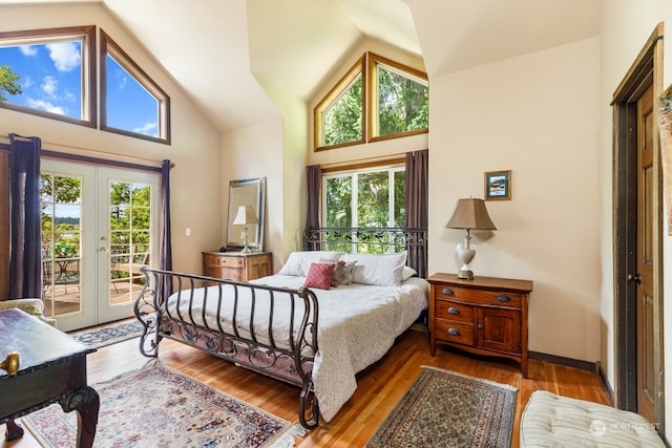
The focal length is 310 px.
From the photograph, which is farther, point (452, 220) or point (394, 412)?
point (452, 220)

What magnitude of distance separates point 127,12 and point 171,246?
298 cm

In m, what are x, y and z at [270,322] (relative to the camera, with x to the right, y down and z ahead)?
(-0.44, 0.67, 2.11)

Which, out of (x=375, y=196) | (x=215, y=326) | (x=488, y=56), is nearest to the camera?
(x=215, y=326)

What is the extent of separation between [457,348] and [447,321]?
348 mm

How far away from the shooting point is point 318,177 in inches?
188

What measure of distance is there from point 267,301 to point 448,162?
7.58 ft

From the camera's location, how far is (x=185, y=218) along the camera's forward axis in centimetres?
476

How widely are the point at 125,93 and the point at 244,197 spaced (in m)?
2.07

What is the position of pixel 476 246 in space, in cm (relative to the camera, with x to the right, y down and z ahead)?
(142, 22, 315)

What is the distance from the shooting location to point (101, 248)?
3.92m

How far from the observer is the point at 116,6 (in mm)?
3738

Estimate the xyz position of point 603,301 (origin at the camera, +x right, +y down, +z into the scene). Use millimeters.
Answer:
(2148, 625, 2508)

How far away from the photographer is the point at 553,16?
2.58 m

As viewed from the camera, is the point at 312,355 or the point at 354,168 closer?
the point at 312,355

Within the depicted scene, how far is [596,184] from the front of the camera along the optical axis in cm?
263

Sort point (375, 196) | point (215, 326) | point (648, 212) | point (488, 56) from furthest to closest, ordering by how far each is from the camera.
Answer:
point (375, 196) → point (488, 56) → point (215, 326) → point (648, 212)

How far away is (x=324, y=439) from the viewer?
6.04ft

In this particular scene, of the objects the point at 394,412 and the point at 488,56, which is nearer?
the point at 394,412

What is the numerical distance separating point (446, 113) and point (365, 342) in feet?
8.14

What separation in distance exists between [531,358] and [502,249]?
3.41 ft

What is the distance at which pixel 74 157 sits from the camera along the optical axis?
3.64 m

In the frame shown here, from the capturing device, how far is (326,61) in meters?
4.48
